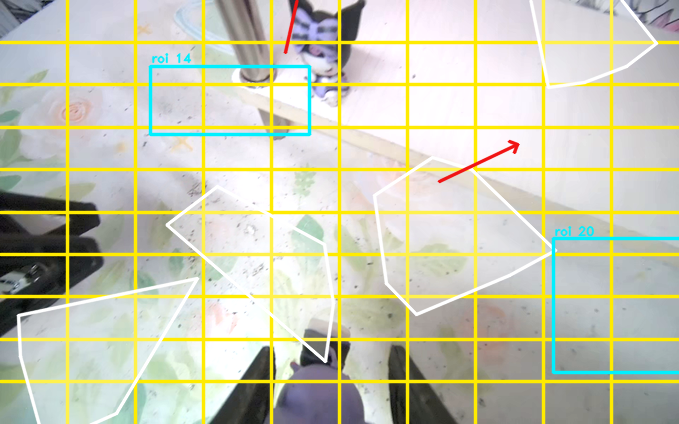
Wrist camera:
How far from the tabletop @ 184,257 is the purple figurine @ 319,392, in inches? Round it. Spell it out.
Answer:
eight inches
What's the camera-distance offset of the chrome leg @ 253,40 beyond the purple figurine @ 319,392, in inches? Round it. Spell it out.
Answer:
three inches
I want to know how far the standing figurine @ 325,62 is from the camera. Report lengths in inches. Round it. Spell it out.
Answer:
six inches
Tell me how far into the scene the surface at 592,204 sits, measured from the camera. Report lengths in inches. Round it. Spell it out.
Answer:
six inches
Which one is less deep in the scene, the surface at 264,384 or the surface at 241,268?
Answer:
the surface at 264,384
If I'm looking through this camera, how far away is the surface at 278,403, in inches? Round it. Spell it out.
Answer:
three inches
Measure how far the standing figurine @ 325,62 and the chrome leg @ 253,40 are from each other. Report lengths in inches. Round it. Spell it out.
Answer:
two inches
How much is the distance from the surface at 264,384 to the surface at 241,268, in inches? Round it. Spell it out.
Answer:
six inches
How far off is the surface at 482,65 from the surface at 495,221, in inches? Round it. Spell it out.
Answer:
five inches
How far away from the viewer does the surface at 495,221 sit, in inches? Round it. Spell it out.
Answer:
nine inches
